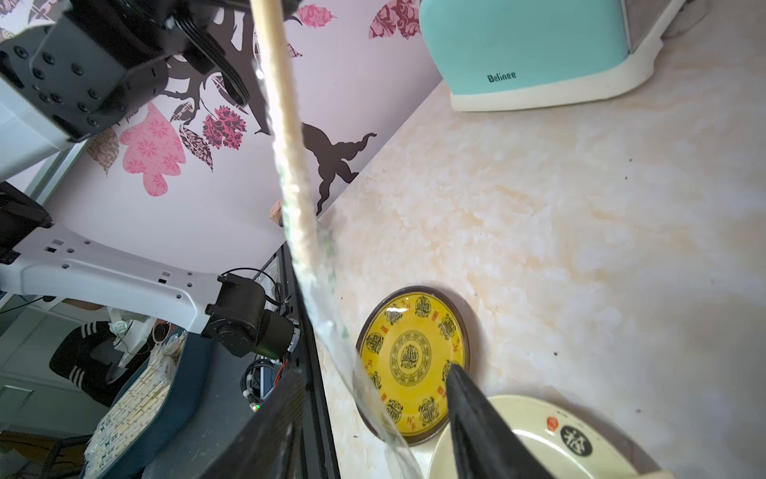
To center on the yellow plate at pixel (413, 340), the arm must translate right.
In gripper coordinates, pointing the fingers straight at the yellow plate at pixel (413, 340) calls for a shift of 1.7 inches right and 6.2 inches down.
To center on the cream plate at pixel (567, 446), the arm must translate right.
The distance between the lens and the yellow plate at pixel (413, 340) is 12.3 inches.
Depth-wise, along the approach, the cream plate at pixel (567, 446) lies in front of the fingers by 1.7 inches.
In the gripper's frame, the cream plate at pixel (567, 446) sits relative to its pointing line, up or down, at 4.7 inches down.
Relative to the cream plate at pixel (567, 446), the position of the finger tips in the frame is higher.
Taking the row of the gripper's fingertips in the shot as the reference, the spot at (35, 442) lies below it.
